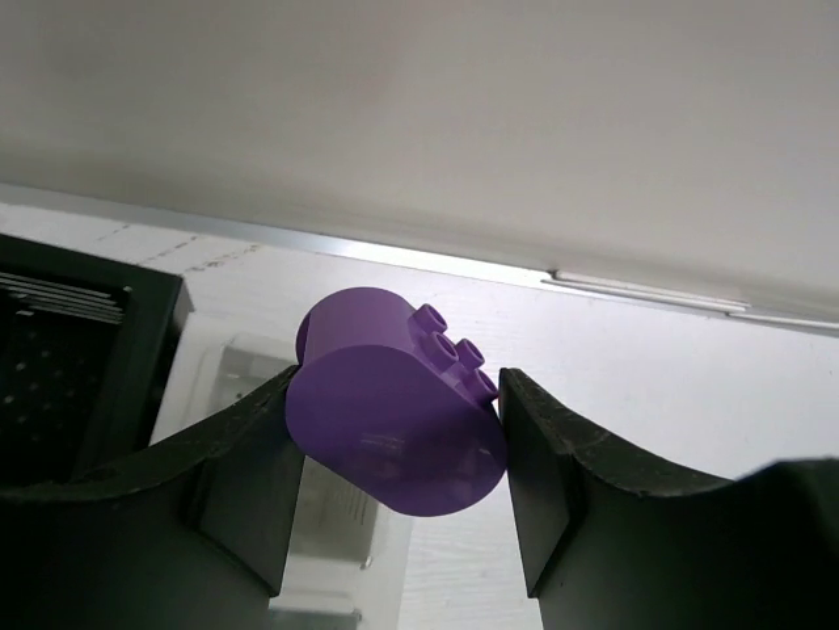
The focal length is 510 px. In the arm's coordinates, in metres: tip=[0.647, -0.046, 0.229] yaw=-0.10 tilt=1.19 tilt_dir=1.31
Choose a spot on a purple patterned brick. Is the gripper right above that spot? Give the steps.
Purple patterned brick: at (388, 403)
Going straight down, the gripper lands at: (403, 378)
Gap right in the picture: about -0.011 m
Gap up in the picture: about -0.010 m
Picture right, in the arm's axes = (cos(yaw), sin(yaw)) = (cos(-0.10), sin(-0.10)) = (0.995, -0.100)
Picture up, in the arm's axes = (-sin(yaw), cos(yaw)) = (0.100, 0.995)
Move = gap right * picture right + gap up * picture up = -0.011 * (0.995, -0.100) + (-0.010) * (0.100, 0.995) = (-0.012, -0.009) m
Goal = tip + move = (0.647, -0.046) + (-0.012, -0.009) = (0.635, -0.055) m
Distance to move = sqrt((-0.012)^2 + (-0.009)^2) = 0.015 m
Lined up (within 0.02 m)? 0.015 < 0.02, so yes
